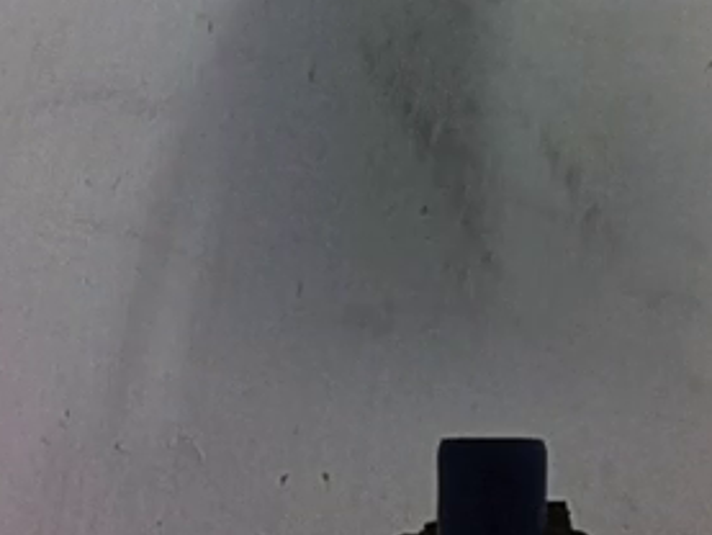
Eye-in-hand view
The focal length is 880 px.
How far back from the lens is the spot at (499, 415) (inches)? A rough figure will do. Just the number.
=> 5
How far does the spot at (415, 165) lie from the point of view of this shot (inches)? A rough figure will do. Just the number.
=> 5
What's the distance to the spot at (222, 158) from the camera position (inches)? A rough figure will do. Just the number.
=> 6
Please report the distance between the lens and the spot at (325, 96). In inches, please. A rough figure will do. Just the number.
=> 5
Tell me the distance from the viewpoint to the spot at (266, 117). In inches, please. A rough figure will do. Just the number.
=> 6
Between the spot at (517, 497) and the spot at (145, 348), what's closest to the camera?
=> spot at (517, 497)
